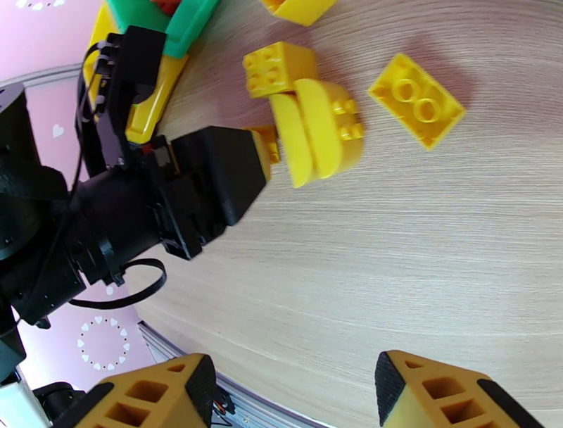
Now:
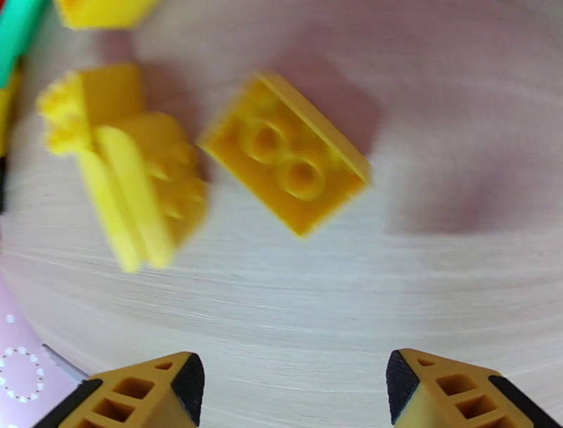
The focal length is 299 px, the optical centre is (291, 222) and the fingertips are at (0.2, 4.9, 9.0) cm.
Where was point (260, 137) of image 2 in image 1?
[403, 89]
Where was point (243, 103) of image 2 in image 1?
[393, 69]
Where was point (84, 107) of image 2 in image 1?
[284, 65]
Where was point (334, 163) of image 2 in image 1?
[446, 103]
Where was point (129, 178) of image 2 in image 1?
[317, 112]
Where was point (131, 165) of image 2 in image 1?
[320, 104]
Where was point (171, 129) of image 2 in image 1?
[340, 90]
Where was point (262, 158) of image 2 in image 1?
[405, 101]
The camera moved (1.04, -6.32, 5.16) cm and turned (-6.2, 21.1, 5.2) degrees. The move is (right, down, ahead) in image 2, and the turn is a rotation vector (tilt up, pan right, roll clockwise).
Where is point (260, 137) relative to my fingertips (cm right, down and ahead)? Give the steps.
In image 1: (403, 89)
Lens distortion: too large to triangulate
Estimated depth: about 9.0 cm
Right of the camera = (x - centre x) * depth / focal length = (260 - 291) * 9.0 / 299 = -0.9 cm
Down from the camera = (y - centre y) * depth / focal length = (137 - 222) * 9.0 / 299 = -2.6 cm
From the fingertips = (right, down, depth) - fingertips = (-0.9, -2.6, 9.0) - (0.2, 4.9, 9.0) = (-1.1, -7.5, 0.0) cm
If I closed now, would that point be between the fingertips? no
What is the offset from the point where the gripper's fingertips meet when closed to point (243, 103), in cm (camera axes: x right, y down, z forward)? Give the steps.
In image 1: (393, 69)
Lens distortion: too large to triangulate
Estimated depth: about 8.4 cm
Right of the camera: about -1.5 cm
Down from the camera: about -3.6 cm
From the fingertips = (right, down, depth) - fingertips = (-1.5, -3.6, 8.4) - (0.2, 4.9, 9.0) = (-1.7, -8.5, -0.6) cm
If I closed now, would that point be between the fingertips? no
